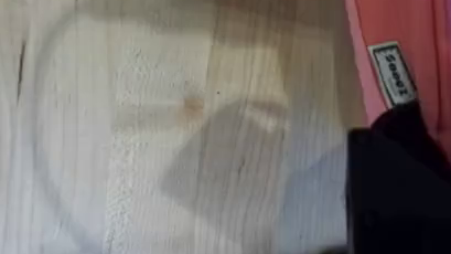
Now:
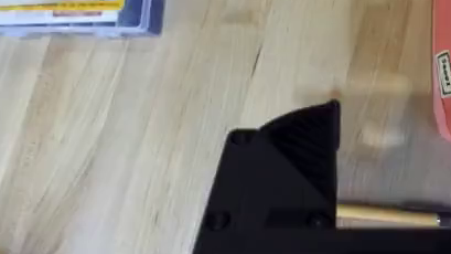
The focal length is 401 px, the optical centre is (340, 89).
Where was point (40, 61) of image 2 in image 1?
out of view
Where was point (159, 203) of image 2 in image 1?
out of view
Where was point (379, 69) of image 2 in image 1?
[261, 58]
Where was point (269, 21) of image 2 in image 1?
out of view
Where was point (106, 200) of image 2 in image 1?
out of view
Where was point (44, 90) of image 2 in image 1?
out of view
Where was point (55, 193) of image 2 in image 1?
out of view
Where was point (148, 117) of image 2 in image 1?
out of view
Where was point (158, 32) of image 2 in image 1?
out of view
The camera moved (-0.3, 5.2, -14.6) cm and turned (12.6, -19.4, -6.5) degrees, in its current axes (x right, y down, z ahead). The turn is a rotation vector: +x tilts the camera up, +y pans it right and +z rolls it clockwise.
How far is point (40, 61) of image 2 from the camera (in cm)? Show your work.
In image 1: out of view, so can't triangulate
Depth by eye ~ 42.4 cm
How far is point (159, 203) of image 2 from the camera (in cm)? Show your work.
In image 1: out of view, so can't triangulate
Depth by eye ~ 38.4 cm
